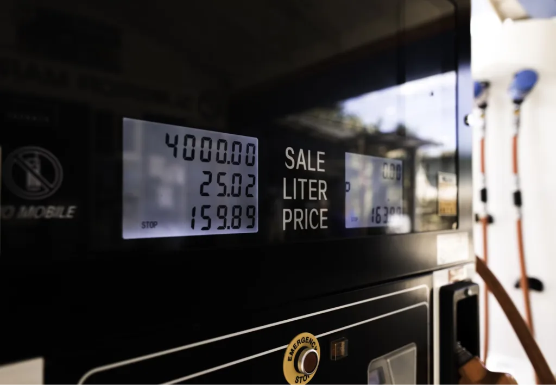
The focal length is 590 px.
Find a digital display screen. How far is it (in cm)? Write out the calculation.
Pixel: (188, 181)
Opposite edges: (123, 173), (258, 190)
Span in the image = √((258 - 123)² + (190 - 173)²) = 136 px
Real span ≈ 14.2 cm
Depth = focal length · real span / span in the image = 590 · 14.2 / 136 = 61.6 cm
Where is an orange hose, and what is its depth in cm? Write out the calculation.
Pixel: (485, 253)
Opposite edges: (484, 115), (485, 362)
Span in the image = √((485 - 484)² + (362 - 115)²) = 247 px
Real span ≈ 85.2 cm
Depth = focal length · real span / span in the image = 590 · 85.2 / 247 = 203.5 cm
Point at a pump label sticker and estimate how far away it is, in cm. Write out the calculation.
Pixel: (32, 173)
Opposite edges: (4, 167), (62, 179)
Span in the image = √((62 - 4)² + (179 - 167)²) = 59 px
Real span ≈ 5.2 cm
Depth = focal length · real span / span in the image = 590 · 5.2 / 59 = 52.0 cm
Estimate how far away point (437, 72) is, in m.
0.938
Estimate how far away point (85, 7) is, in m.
0.552
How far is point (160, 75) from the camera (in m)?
0.595
